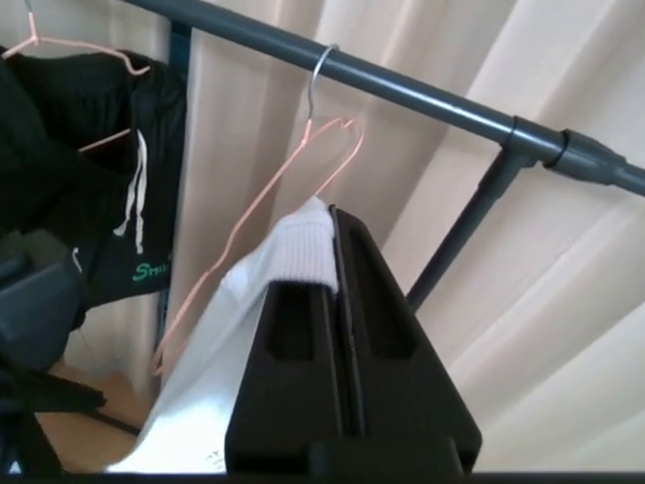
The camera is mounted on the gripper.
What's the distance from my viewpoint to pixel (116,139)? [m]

0.567m

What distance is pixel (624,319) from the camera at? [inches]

27.8in

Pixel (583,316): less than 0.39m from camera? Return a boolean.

false

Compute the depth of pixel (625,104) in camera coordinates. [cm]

53.8cm

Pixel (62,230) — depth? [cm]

46.8cm

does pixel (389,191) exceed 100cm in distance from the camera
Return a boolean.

false

